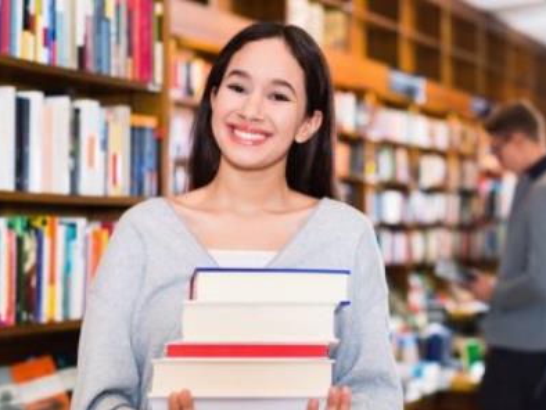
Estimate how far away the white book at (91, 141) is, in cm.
288.5
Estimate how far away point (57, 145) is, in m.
2.775
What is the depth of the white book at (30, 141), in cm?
269.5
